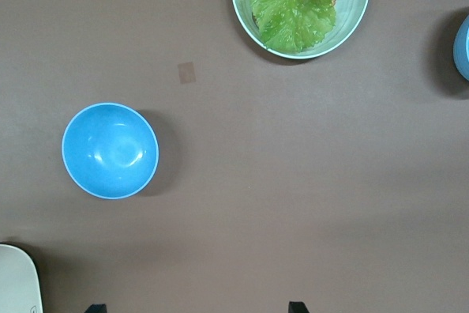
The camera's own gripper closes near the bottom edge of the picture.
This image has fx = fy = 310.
The arm brings its fingertips to the blue bowl @ (110, 145) by translating the gripper 15.7 centimetres left, 10.7 centimetres up and 31.4 centimetres forward.
